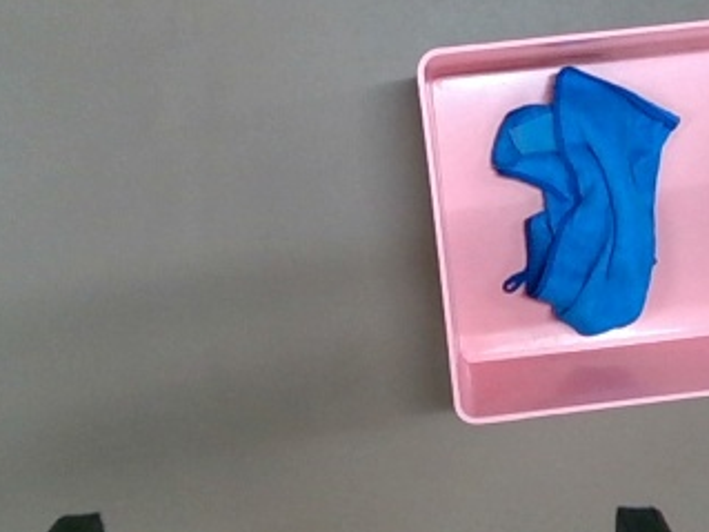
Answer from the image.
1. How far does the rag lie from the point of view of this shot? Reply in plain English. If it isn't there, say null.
Seen from the camera, the rag lies at a depth of 59.5 cm.
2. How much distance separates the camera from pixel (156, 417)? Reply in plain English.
The distance from the camera to pixel (156, 417) is 68.6 cm.
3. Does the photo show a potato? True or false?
false
